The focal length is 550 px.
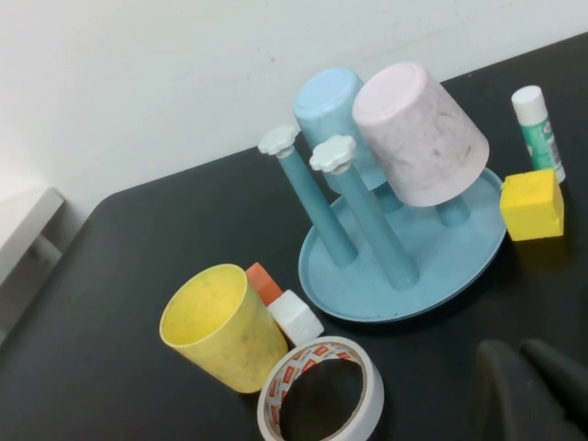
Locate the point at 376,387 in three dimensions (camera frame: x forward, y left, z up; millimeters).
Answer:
(347, -56, -100)

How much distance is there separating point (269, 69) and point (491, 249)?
1.150 feet

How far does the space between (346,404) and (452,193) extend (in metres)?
0.155

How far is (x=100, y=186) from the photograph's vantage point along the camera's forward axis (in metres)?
0.843

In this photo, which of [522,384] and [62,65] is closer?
[522,384]

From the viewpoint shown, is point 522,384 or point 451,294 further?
point 451,294

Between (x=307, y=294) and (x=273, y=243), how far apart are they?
0.346 feet

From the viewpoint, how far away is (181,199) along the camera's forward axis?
694mm

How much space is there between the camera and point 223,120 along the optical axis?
698 millimetres

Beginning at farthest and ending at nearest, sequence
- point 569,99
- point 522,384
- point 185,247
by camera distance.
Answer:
point 185,247 > point 569,99 > point 522,384

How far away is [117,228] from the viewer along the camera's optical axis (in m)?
0.727

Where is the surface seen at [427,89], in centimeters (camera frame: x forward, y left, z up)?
(33.4, -8.4, 8.3)

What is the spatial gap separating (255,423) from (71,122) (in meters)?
0.537

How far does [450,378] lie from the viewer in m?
0.343

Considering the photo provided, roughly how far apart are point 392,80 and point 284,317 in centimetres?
18.4

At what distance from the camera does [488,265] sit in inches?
14.89

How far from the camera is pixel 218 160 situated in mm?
720

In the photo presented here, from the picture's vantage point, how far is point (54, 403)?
52.7cm

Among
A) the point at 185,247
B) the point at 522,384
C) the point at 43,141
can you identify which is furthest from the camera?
the point at 43,141

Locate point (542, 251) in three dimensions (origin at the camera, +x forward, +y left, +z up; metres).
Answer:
(0.374, -0.171, -0.016)

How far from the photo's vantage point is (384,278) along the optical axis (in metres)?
0.424

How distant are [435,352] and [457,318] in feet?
0.094

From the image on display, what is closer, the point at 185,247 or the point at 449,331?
the point at 449,331
